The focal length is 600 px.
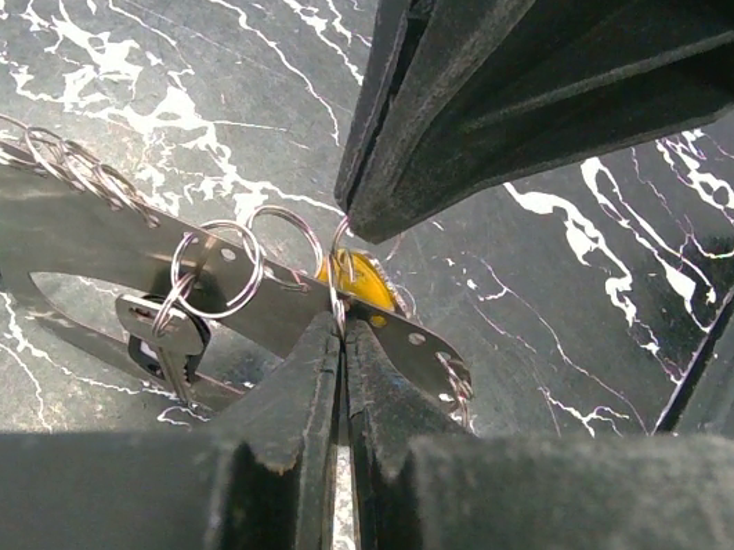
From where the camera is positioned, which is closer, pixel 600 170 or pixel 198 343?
pixel 198 343

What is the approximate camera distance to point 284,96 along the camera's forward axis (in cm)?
26.3

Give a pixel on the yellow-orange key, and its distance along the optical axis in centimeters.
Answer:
[368, 285], 14.5 centimeters

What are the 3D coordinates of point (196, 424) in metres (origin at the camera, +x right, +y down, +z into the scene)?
(-0.057, 0.050, 0.201)

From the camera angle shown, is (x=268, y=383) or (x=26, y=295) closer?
(x=268, y=383)

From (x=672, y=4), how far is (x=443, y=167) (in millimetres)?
47

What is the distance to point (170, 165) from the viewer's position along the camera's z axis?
232 millimetres

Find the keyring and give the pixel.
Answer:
[259, 271]

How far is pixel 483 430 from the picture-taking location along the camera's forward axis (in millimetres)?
238

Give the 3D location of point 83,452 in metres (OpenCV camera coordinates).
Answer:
(-0.016, 0.010, 0.032)

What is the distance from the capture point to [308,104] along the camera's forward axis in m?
0.266

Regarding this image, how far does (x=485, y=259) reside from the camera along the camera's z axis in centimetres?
26.9

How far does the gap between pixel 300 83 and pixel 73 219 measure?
14.7 centimetres

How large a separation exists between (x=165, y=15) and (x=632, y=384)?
265 mm

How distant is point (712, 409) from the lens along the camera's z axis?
288 millimetres

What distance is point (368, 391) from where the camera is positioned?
0.095 meters

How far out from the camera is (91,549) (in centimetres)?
2.9

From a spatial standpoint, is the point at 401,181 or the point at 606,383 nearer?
the point at 401,181

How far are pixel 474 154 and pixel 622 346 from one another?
0.638 feet
